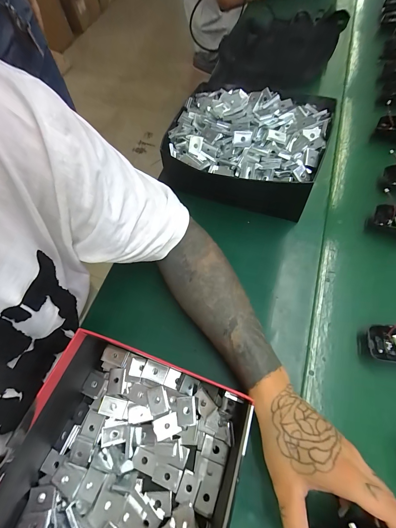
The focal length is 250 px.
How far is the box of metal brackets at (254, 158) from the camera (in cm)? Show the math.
Endpoints: (170, 124), (321, 161)
True size ≈ 25.2 cm
Size in the image = √((321 − 170)² + (161 − 124)²) = 155 px
Depth = focal length × true size ÷ size in the image = 250 × 25.2 ÷ 155 = 40.6 cm
